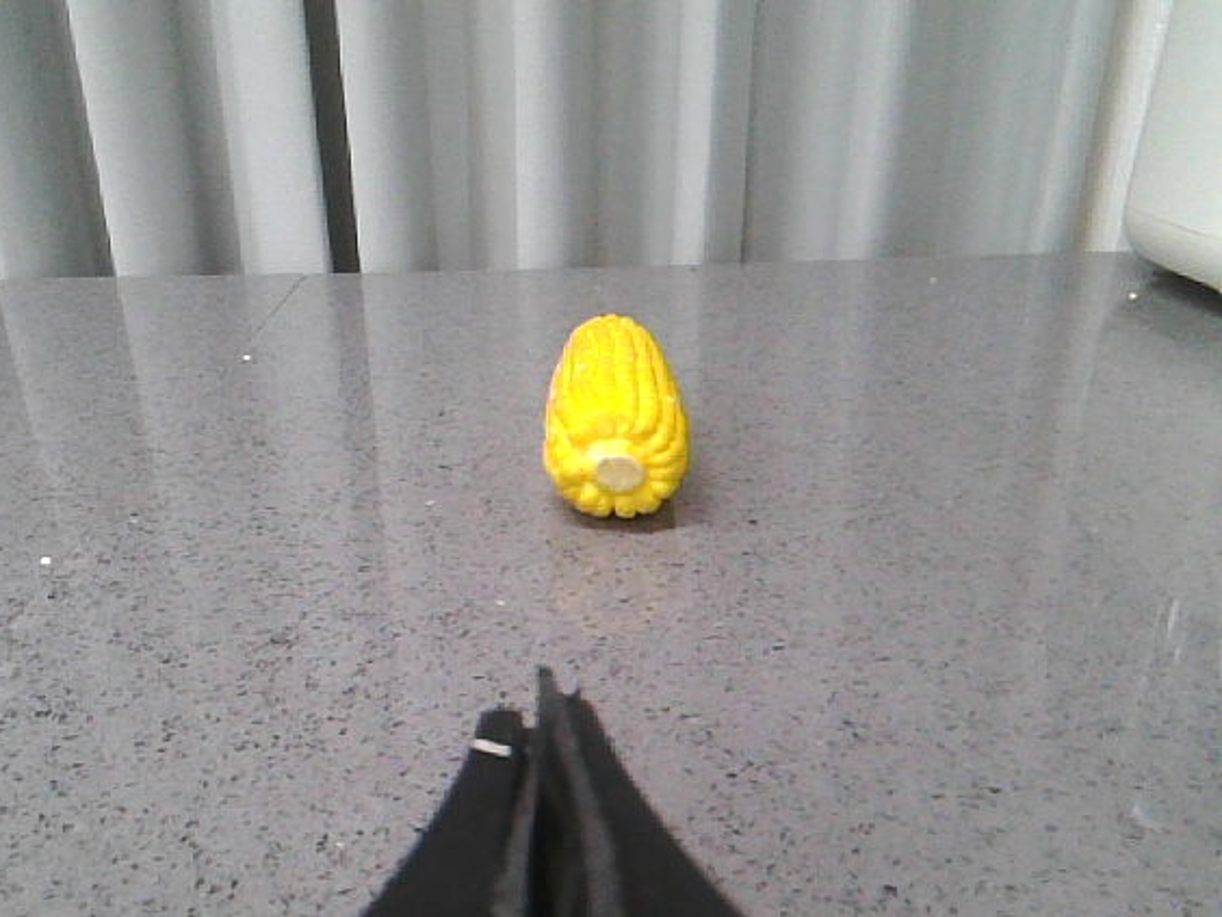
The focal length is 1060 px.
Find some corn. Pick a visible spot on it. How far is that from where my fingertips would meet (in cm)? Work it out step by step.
Where the fingertips would meet: pixel (549, 787), depth ≈ 11.7 cm
Corn: pixel (616, 419), depth ≈ 36.0 cm
Ahead = object depth − fingertip depth = 36.0 − 11.7 = 24.3 cm
Right of the fingertips ≈ 2.9 cm
Down from the fingertips ≈ -5.7 cm
Straight-line distance = √(ahead² + right² + down²) = √(24.3² + 2.9² + (-5.7)²) = 25.1 cm
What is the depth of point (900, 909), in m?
0.215
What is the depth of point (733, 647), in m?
0.303
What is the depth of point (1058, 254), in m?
0.746
